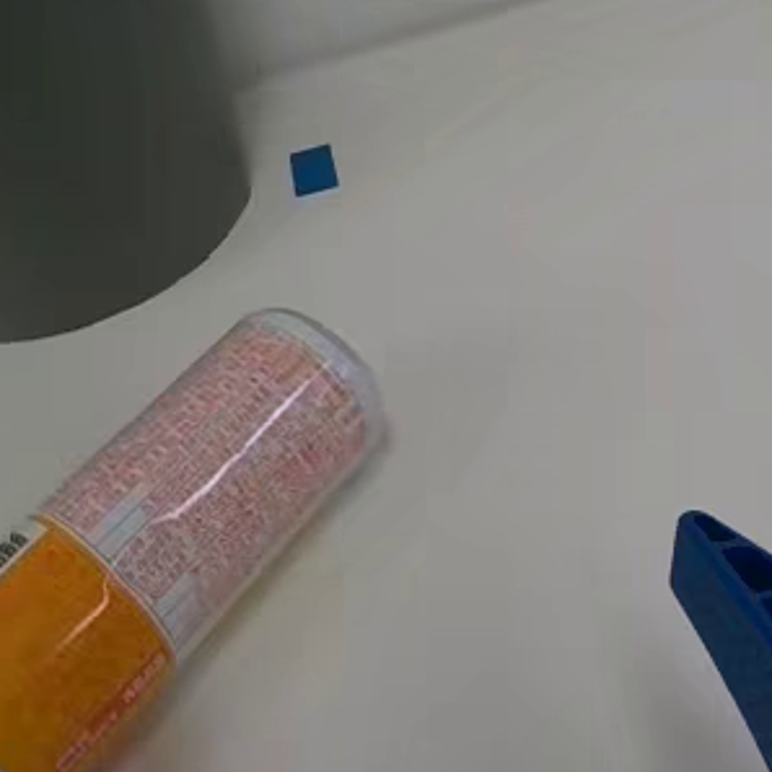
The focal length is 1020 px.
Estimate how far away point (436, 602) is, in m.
0.26
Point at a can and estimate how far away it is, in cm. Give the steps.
Position in the image: (148, 555)
Edges: (71, 478), (223, 614)
Apparent span = √((223 - 71)² + (614 - 478)²) = 204 px
Physical span ≈ 5.0 cm
Depth = focal length × physical span / apparent span = 1020 × 5.0 / 204 = 25.0 cm
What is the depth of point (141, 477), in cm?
24.6
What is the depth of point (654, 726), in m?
0.22
